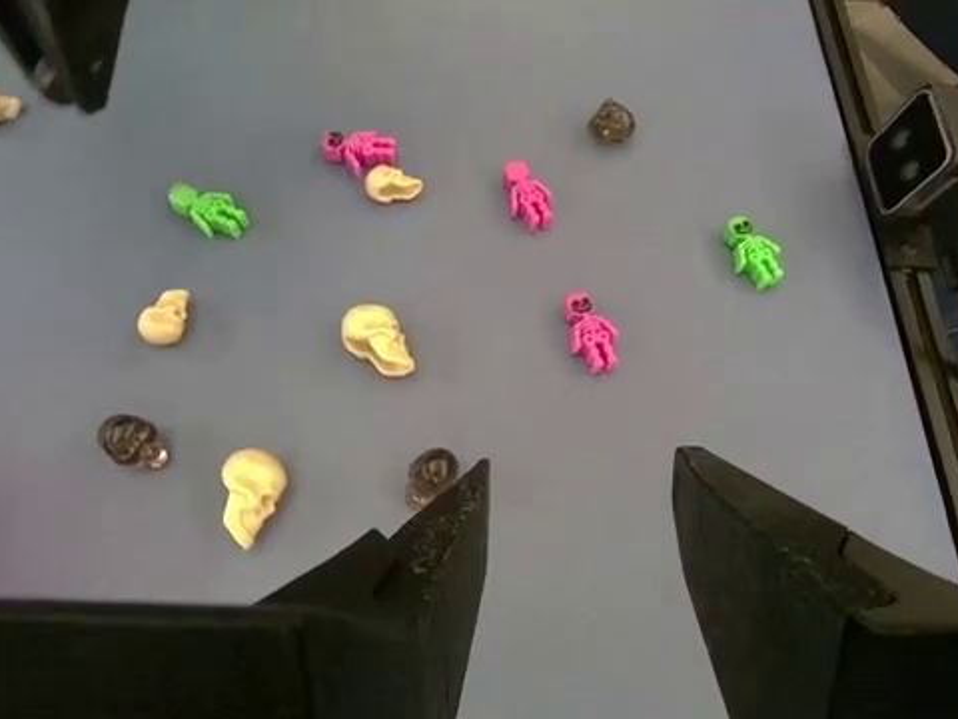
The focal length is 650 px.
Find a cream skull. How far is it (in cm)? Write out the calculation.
Position in the image: (254, 476)
Edges: (223, 526), (270, 456)
Size in pixels = √((270 − 223)² + (526 − 456)²) = 84 px
Real size ≈ 2.8 cm
Depth = focal length × real size / size in pixels = 650 × 2.8 / 84 = 21.7 cm
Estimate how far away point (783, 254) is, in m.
0.300
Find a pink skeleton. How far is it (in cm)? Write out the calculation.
Position in the image: (591, 332)
Edges: (563, 304), (615, 367)
Size in pixels = √((615 − 563)² + (367 − 304)²) = 82 px
Real size ≈ 3.4 cm
Depth = focal length × real size / size in pixels = 650 × 3.4 / 82 = 27.0 cm
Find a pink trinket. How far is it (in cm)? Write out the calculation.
Position in the image: (366, 148)
Edges: (324, 153), (396, 153)
Size in pixels = 396 − 324 = 72 px
Real size ≈ 3.3 cm
Depth = focal length × real size / size in pixels = 650 × 3.3 / 72 = 29.8 cm
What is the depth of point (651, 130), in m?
0.326
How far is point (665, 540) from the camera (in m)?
0.243
